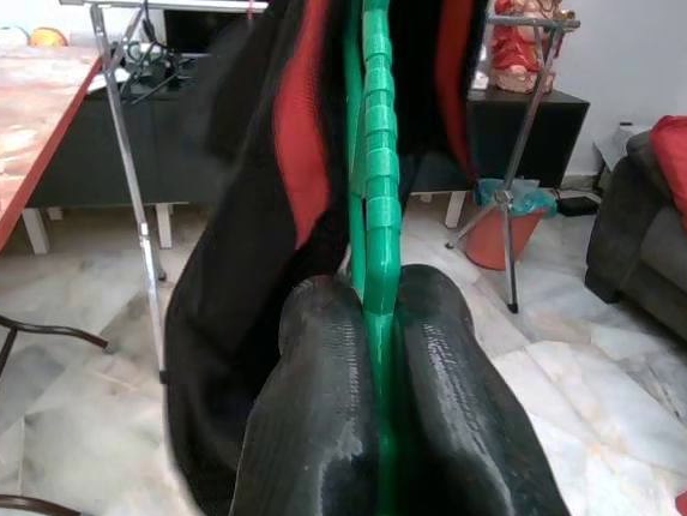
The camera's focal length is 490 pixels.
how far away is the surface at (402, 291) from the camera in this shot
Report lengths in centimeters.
The surface at (402, 291) sits about 8.6 centimeters away.
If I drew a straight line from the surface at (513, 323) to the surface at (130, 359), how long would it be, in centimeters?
The distance is about 109.1 centimeters.
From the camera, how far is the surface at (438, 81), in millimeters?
Around 142 millimeters.
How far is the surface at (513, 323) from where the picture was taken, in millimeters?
Roughly 1477 millimeters from the viewpoint.
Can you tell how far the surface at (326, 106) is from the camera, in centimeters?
The camera is 12.8 centimeters from the surface at (326, 106).
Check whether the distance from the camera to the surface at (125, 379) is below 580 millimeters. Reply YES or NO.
NO.
